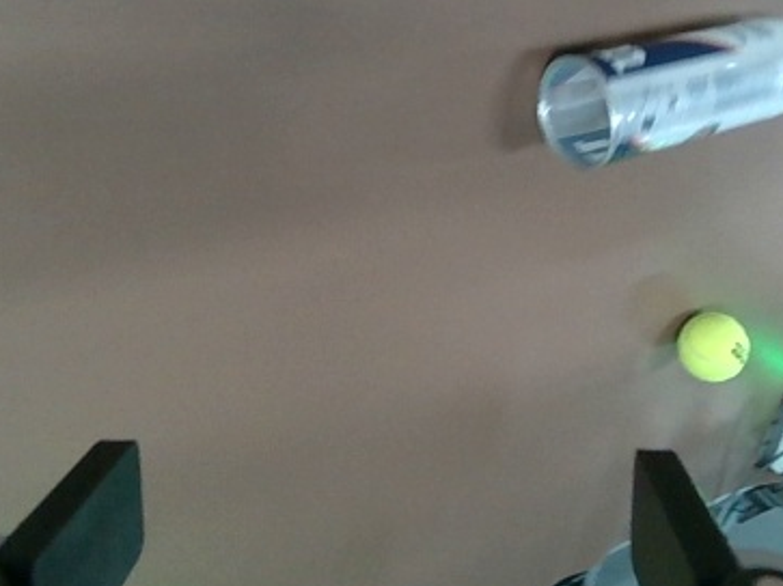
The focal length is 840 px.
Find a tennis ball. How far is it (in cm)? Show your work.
Pixel: (715, 343)
Edge pixels: (678, 347), (749, 347)
Size in pixels = 749 − 678 = 71 px
True size ≈ 6.7 cm
Depth = focal length × true size ÷ size in pixels = 840 × 6.7 ÷ 71 = 79.3 cm
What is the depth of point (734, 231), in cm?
80.9
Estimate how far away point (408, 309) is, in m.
0.612
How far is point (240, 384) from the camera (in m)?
0.558
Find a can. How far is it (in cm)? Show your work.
Pixel: (617, 104)
Edge pixels: (669, 37), (688, 140)
Size in pixels = √((688 − 669)² + (140 − 37)²) = 105 px
True size ≈ 7.5 cm
Depth = focal length × true size ÷ size in pixels = 840 × 7.5 ÷ 105 = 60.0 cm
